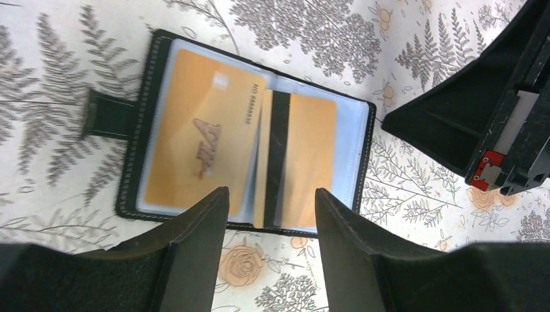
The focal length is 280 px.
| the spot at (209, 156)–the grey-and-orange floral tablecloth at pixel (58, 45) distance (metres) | 0.09 |
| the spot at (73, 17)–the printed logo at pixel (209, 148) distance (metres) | 0.09 |
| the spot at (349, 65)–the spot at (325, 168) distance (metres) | 0.08 |
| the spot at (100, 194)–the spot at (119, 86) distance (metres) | 0.06 |
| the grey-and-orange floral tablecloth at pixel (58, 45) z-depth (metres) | 0.14 |
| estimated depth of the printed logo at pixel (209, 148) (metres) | 0.16 |
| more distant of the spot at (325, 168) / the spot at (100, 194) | spot at (325, 168) |
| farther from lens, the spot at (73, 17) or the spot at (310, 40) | spot at (310, 40) |
